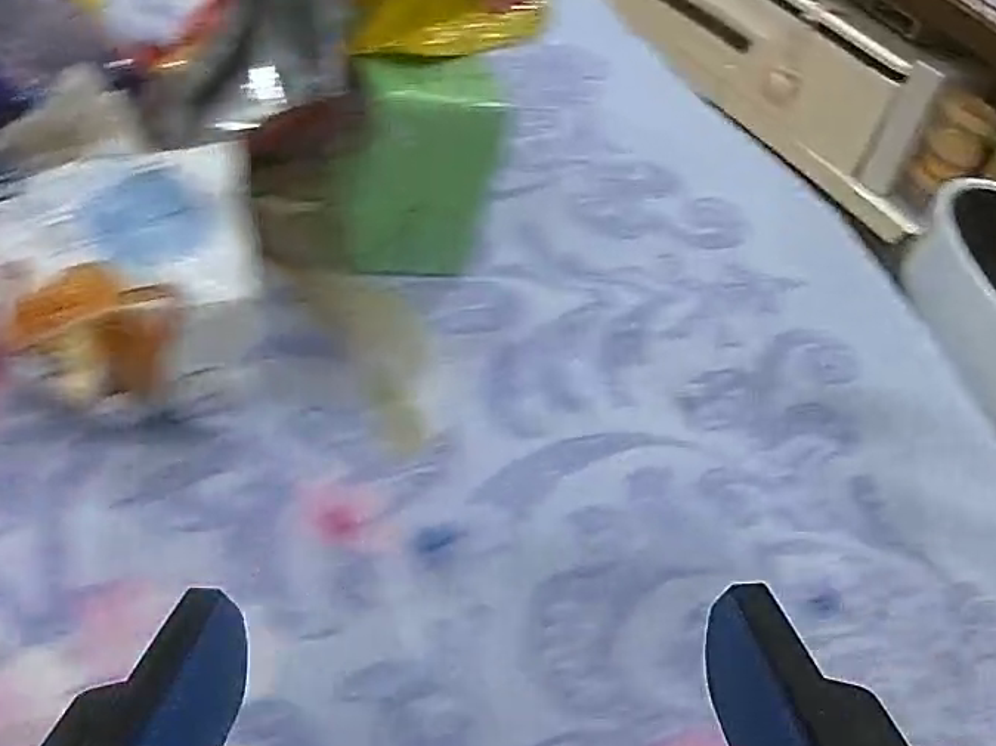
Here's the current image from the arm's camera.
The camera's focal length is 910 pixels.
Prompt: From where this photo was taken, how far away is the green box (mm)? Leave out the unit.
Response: 211

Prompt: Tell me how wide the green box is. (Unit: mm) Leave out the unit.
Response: 34

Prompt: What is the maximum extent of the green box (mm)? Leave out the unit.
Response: 53

